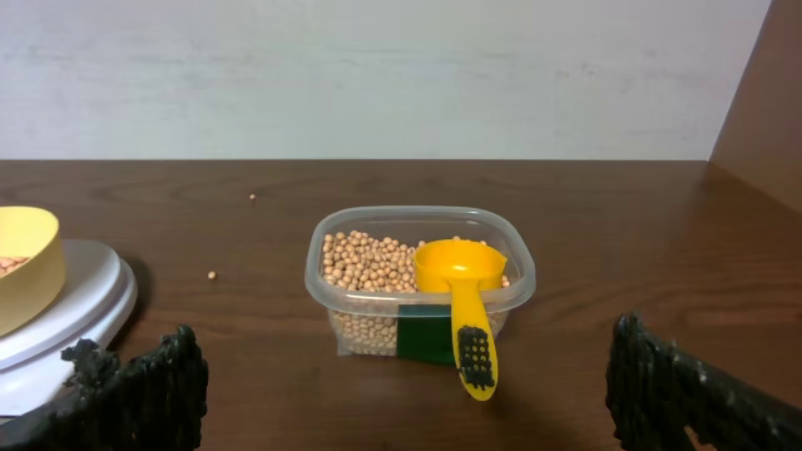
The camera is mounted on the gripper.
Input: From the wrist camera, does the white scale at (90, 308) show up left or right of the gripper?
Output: Left.
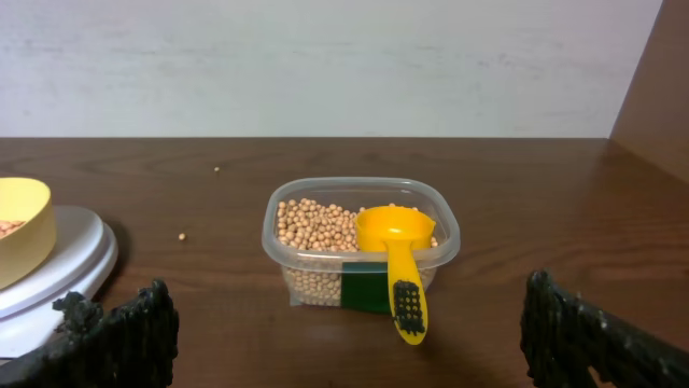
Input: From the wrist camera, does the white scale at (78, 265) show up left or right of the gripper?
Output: Left.
